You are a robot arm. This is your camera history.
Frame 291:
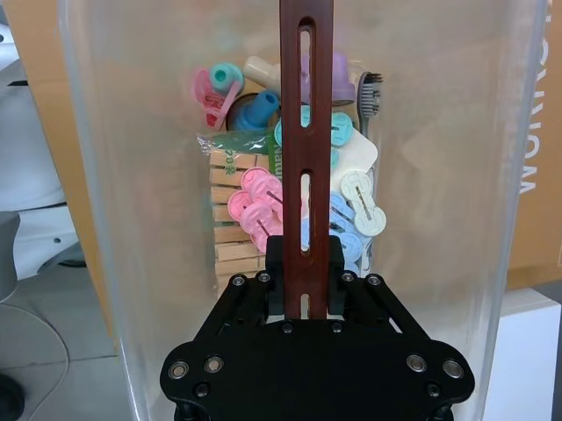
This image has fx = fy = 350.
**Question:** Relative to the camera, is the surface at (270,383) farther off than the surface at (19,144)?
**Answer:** no

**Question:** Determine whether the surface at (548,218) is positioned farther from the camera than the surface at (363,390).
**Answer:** yes

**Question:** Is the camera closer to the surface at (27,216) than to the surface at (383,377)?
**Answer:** no

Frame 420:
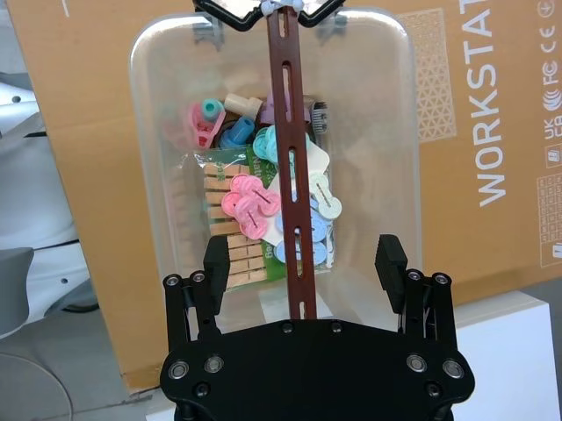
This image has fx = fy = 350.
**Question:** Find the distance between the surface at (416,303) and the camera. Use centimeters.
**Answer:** 14.4

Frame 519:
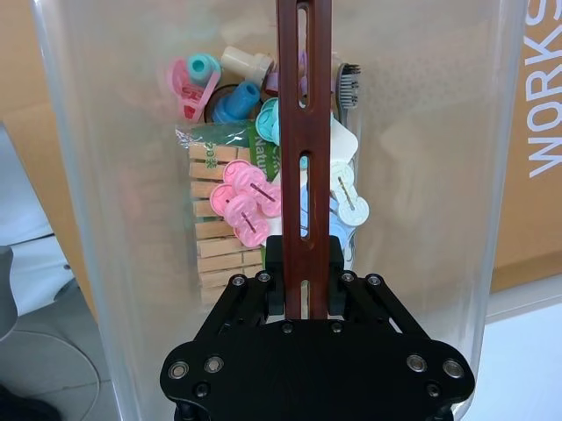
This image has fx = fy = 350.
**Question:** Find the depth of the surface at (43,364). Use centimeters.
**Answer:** 91.9

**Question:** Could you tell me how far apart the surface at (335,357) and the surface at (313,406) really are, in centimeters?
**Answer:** 1.9

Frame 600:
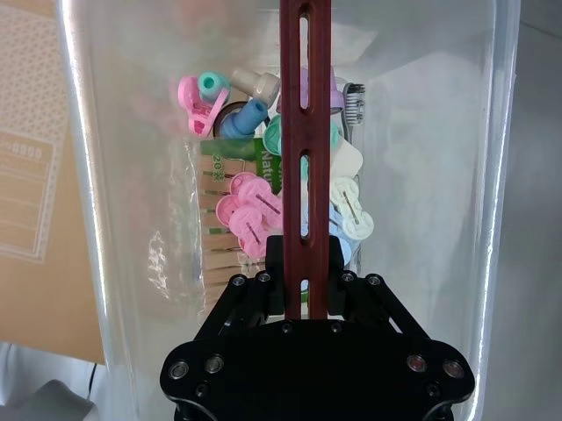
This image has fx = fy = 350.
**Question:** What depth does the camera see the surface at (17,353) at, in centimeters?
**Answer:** 64.0

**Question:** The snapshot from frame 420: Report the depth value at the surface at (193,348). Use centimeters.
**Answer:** 11.5

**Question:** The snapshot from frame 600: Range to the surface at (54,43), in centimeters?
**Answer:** 43.8

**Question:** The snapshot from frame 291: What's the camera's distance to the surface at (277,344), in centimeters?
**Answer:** 11.6

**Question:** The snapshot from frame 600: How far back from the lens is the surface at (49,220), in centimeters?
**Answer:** 47.5

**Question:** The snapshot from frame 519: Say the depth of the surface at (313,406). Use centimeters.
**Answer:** 9.6

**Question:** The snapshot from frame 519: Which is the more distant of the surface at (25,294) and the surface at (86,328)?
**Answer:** surface at (86,328)

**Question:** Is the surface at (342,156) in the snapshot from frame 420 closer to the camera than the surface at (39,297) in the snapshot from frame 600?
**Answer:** yes

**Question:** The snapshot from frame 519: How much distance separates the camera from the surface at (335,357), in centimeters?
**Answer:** 11.0

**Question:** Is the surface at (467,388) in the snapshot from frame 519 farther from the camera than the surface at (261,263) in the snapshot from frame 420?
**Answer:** no

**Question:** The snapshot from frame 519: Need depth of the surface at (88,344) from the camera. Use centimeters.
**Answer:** 91.1

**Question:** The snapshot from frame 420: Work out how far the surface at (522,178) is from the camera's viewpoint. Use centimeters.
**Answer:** 44.1

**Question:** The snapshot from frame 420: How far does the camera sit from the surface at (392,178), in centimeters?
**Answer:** 28.1

